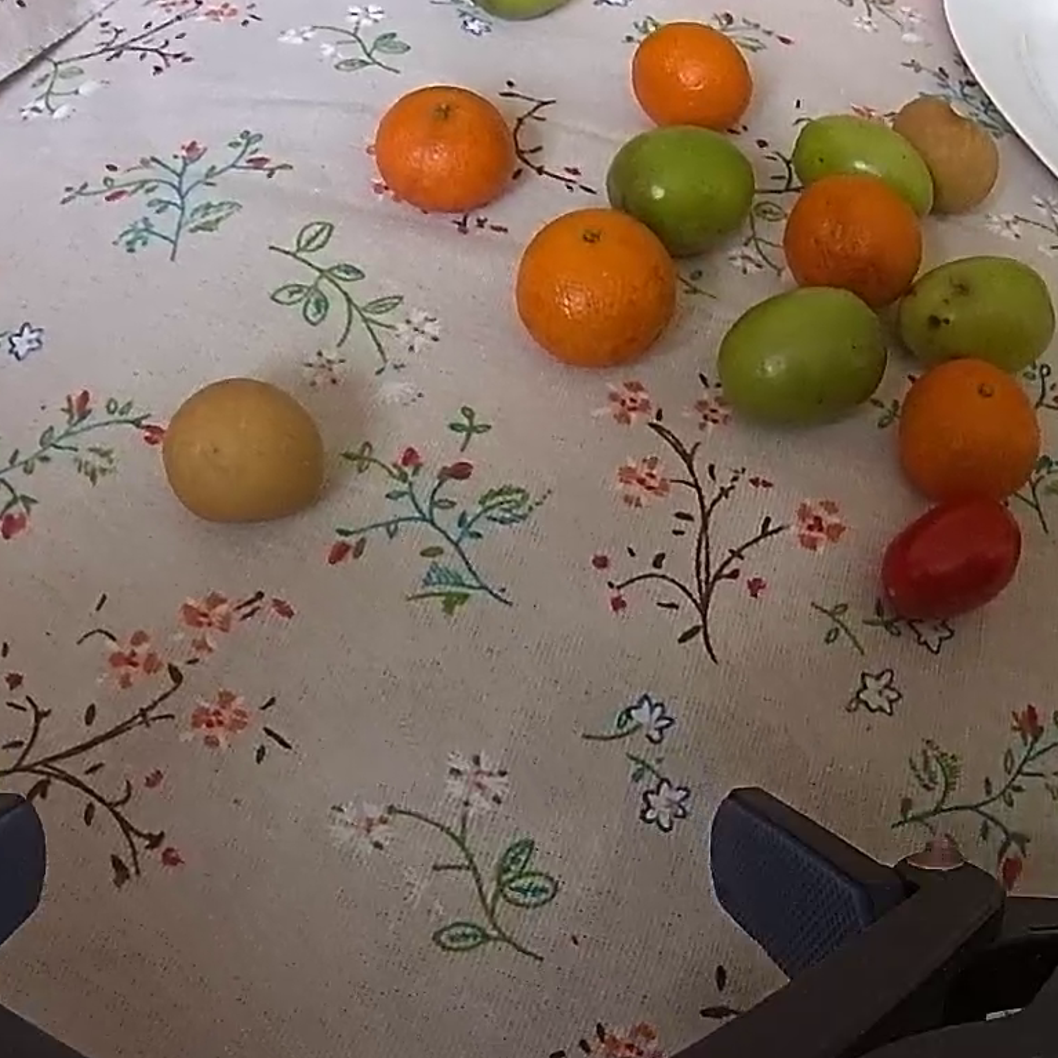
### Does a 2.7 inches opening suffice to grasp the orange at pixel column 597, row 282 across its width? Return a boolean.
true

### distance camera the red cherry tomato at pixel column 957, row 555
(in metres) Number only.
0.173

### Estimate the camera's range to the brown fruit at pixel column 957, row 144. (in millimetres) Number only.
215

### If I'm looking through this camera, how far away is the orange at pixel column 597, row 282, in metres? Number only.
0.196

